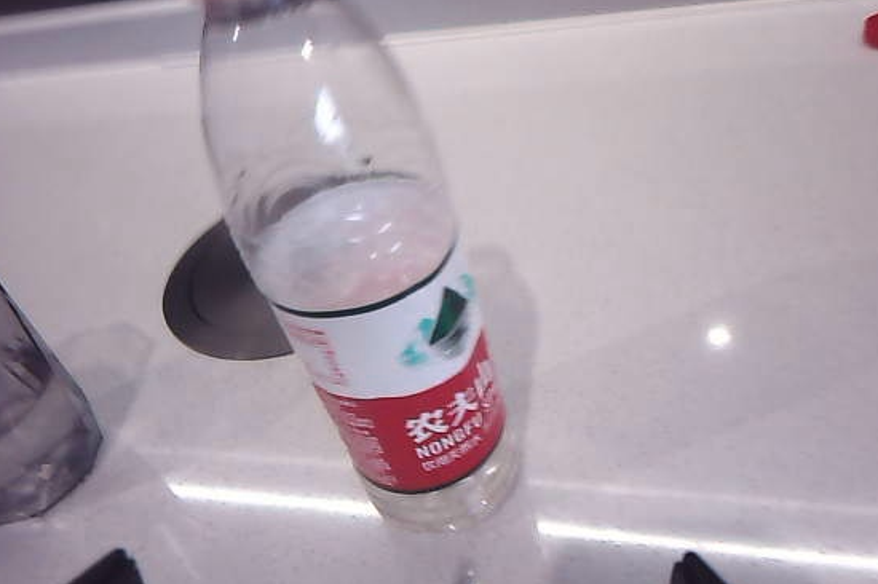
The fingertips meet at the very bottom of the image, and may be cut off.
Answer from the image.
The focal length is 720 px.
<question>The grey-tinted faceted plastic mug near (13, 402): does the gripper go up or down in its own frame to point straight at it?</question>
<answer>down</answer>
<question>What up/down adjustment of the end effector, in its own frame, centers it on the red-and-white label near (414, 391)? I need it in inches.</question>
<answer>2.4 inches down</answer>
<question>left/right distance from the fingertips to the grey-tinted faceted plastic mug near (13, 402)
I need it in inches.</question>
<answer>7.6 inches left</answer>
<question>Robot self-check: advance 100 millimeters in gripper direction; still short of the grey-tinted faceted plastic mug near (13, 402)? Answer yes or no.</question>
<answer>yes</answer>
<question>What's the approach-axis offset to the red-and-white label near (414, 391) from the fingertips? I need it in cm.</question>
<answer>approximately 11.5 centimeters</answer>
